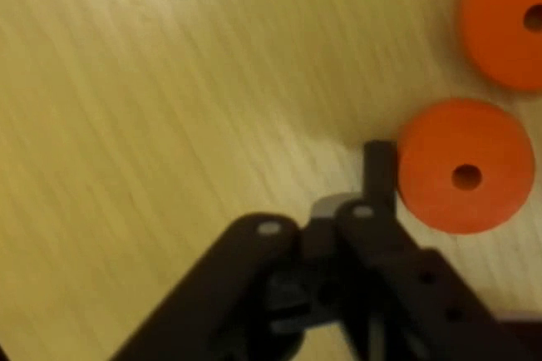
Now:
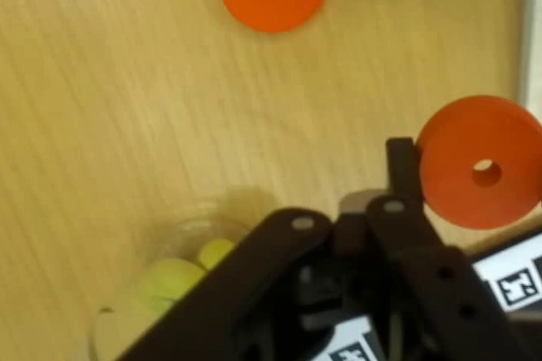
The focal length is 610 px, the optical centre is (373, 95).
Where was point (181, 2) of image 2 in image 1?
[403, 60]
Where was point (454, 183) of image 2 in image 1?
moved
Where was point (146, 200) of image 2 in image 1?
hidden
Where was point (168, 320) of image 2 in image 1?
on the gripper
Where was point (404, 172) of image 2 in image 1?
on the gripper
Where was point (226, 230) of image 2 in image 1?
hidden
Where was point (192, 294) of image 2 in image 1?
on the gripper
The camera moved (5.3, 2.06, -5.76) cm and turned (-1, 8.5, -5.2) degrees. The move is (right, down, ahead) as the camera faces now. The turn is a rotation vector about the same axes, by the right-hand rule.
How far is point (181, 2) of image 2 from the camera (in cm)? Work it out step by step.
Same point in image 1: (403, 60)
Lens distortion: small
With the camera's turn undone = (403, 60) rotated by (1, -8.5, 5.2) degrees = (316, 48)
Disparity in x = 316 - 181 = 135 px
Pixels from centre = 316 - 373 = -57 px
Depth = (focal length * move right - pixels from centre * move ahead) / disparity = (610 * 5.3 - (-57) * (-5.76)) / 135 = (3233 - 328.32) / 135 = 2904.68 / 135 = 21.5 cm
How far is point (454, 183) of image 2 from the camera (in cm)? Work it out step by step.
Same point in image 1: it moved, so can't triangulate
Depth ~ 16.4 cm
